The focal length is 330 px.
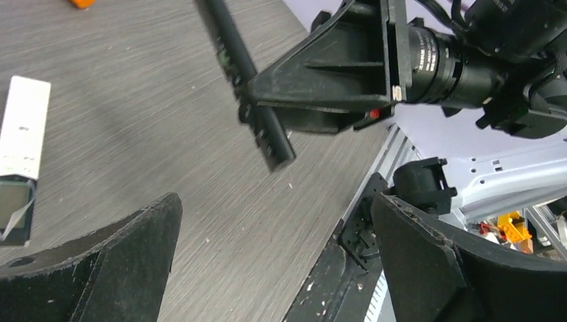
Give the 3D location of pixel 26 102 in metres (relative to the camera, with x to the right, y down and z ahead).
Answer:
(-0.230, -0.053, 0.294)

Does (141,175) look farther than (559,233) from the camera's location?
No

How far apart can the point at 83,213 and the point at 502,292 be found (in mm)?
335

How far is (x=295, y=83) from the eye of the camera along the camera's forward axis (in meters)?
0.191

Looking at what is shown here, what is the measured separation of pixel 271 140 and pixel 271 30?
0.508 meters

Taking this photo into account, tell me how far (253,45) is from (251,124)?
42.2 centimetres

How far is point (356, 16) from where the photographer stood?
20.3 centimetres

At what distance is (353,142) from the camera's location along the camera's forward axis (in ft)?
2.100

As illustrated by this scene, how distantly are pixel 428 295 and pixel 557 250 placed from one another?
1.422 metres

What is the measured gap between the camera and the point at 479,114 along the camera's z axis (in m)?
0.678

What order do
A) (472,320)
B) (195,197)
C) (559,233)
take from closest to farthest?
(472,320), (195,197), (559,233)

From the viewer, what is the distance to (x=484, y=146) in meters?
0.704

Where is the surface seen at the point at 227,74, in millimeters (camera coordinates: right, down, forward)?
(-35, -53, 202)

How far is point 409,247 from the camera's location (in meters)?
0.107

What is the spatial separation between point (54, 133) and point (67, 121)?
18 mm

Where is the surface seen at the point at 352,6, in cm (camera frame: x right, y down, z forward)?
(4.3, -9.5, 20.0)

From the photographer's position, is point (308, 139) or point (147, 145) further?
point (308, 139)

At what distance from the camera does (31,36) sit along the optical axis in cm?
34.8

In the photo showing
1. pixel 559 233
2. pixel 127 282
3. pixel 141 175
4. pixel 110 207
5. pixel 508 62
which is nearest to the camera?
pixel 127 282

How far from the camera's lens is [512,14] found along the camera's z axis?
20.6 cm

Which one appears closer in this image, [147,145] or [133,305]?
[133,305]

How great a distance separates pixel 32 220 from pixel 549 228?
1.433 meters

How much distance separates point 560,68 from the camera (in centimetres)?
23.9
